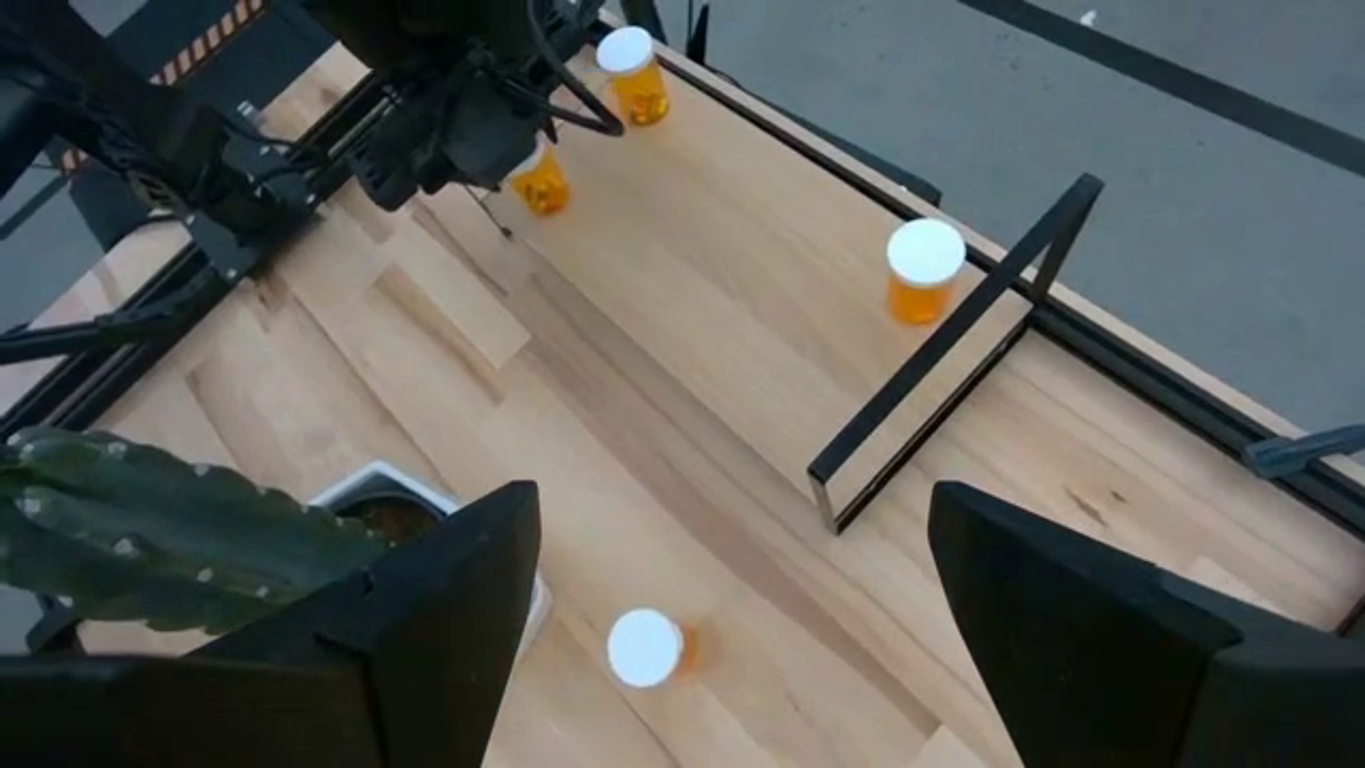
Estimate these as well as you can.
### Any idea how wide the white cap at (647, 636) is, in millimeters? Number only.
45

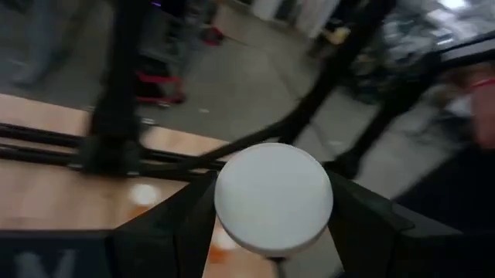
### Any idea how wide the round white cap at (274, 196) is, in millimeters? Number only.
46

